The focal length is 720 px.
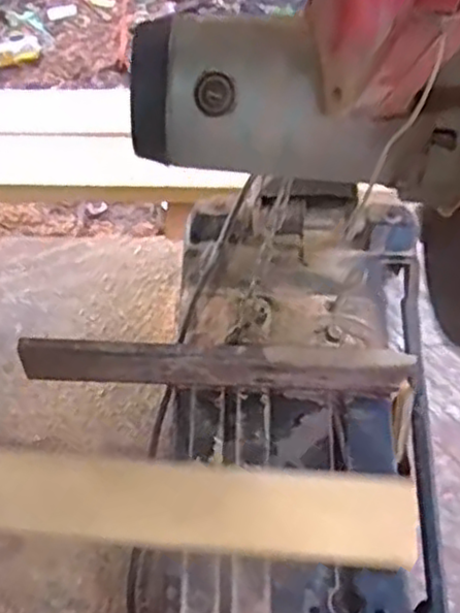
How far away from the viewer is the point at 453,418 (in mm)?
755

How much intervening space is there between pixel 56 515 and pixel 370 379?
307mm

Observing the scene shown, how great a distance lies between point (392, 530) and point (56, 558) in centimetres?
31.3

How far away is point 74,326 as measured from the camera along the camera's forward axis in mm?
786

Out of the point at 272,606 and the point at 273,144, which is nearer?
the point at 273,144

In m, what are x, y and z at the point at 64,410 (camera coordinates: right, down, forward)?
(-0.174, 0.109, 0.741)

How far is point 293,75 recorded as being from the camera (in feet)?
1.558

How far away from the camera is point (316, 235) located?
761 mm

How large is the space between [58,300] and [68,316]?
0.024 metres

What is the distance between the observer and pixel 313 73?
18.64 inches

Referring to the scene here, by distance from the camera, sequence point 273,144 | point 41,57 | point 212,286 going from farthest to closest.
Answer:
point 41,57
point 212,286
point 273,144

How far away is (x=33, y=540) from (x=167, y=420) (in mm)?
174

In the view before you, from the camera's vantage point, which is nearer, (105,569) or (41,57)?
(105,569)

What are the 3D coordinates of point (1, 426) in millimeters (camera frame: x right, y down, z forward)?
(-235, 124, 722)

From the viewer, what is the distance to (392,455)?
657mm

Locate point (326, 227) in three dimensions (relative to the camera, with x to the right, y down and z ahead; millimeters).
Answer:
(99, -80, 756)

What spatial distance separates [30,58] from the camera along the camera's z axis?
83.82 inches

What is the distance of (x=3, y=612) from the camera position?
2.064ft

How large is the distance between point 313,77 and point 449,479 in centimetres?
43.8

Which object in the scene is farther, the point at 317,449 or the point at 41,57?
the point at 41,57

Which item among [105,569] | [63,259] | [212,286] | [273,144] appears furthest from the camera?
[63,259]

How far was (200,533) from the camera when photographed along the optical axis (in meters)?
0.605

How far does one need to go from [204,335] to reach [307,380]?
11.9cm
